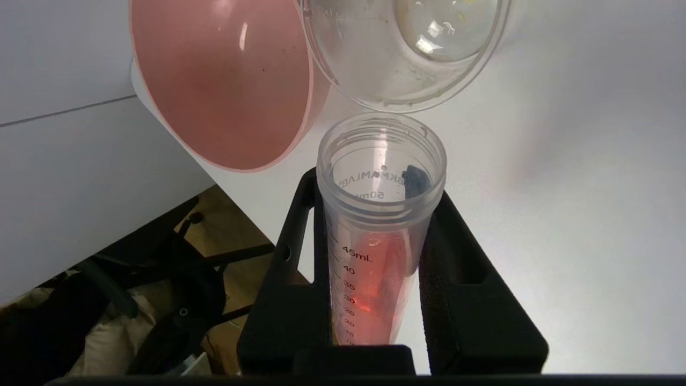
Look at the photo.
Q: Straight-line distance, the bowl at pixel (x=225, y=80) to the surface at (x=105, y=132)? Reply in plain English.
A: I'd say 22.9cm.
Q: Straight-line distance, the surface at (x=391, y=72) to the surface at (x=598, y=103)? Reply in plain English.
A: I'd say 12.9cm.
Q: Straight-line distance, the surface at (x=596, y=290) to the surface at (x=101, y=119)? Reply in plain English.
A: I'd say 50.8cm.
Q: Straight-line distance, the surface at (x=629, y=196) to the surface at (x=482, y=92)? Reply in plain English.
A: I'd say 11.0cm.
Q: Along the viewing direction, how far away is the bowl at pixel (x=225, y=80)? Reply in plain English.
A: 29.0cm or so.
